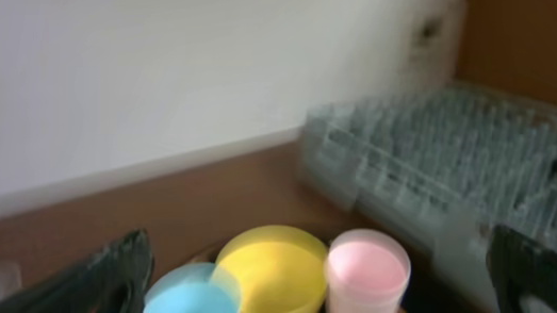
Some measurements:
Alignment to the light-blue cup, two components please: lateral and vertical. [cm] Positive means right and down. (-10.9, +19.3)
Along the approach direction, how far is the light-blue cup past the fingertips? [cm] 13.5
